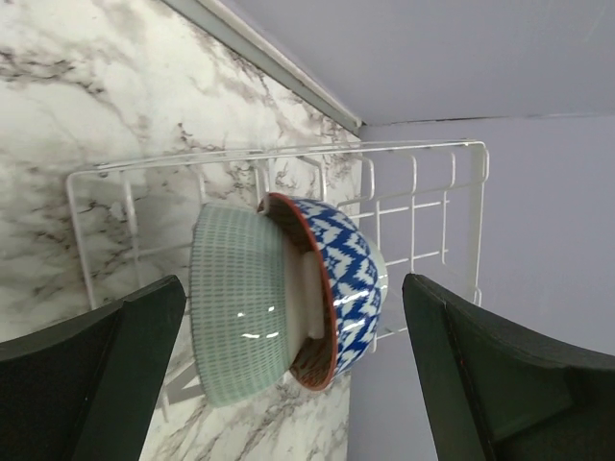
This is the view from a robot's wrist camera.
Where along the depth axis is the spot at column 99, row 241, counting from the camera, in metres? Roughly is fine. Somewhere near 0.22 metres.
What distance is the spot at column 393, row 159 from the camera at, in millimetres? Estimated at 718 millimetres.
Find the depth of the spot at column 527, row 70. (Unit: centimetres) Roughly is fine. Close to 45 centimetres.
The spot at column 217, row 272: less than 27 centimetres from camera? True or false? True
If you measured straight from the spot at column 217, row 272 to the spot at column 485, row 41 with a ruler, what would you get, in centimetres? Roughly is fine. My estimate is 38 centimetres.
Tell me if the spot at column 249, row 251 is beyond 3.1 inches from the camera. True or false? True
